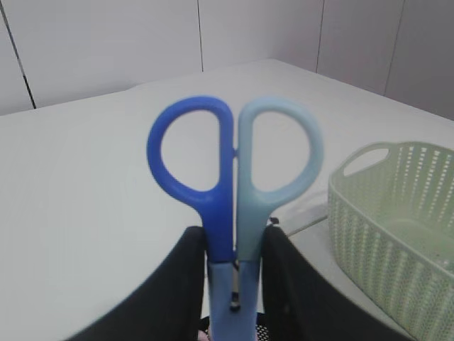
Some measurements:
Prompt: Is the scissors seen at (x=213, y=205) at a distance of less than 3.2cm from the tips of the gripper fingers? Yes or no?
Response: Yes

